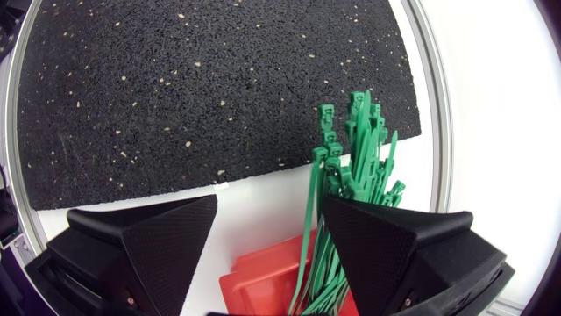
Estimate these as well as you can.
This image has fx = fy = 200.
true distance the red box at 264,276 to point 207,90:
6.3 inches.
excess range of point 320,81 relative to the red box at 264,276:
2.6 inches.
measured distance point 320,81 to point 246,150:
4.1 inches.
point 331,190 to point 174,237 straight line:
3.4 inches.
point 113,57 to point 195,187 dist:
6.0 inches.
